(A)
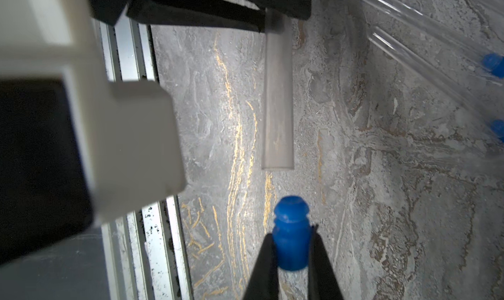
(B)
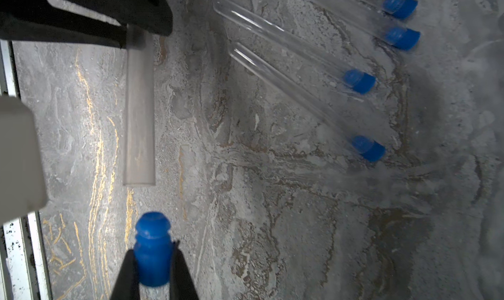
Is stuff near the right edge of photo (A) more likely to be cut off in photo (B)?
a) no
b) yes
a
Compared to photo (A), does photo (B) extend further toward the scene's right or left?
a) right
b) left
a
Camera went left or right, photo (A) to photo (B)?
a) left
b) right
b
